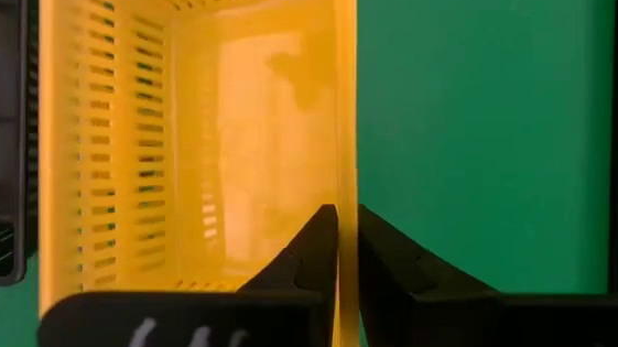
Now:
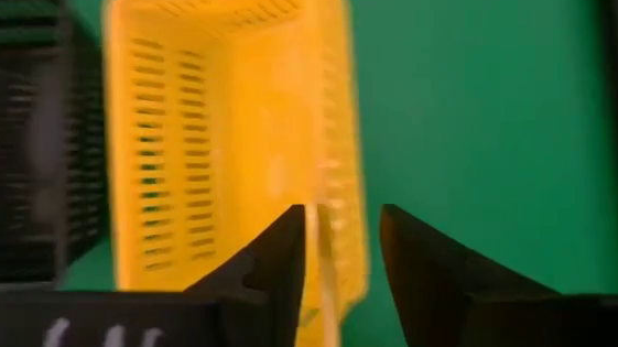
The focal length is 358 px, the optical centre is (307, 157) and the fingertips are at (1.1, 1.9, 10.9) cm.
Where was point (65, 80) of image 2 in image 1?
[22, 38]
